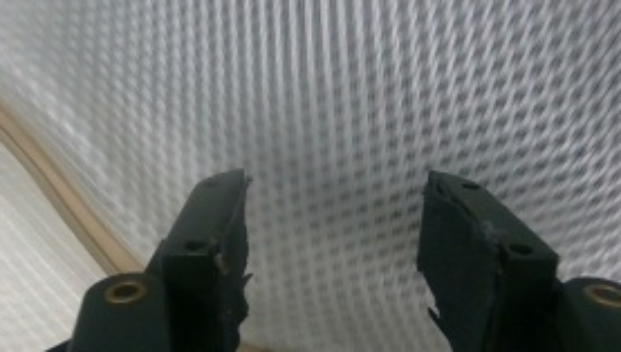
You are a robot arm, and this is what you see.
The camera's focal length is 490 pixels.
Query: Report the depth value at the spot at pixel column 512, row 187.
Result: about 13.1 centimeters
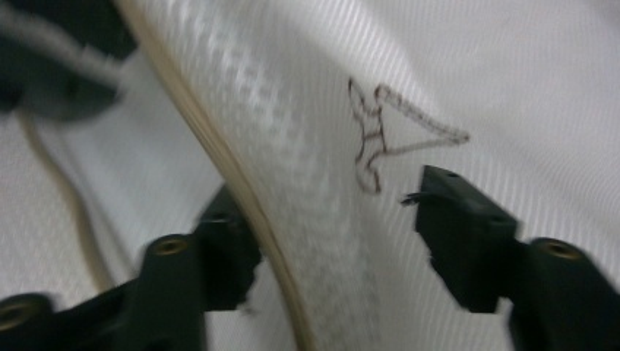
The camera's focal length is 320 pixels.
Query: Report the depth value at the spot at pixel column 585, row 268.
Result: about 6.2 centimeters
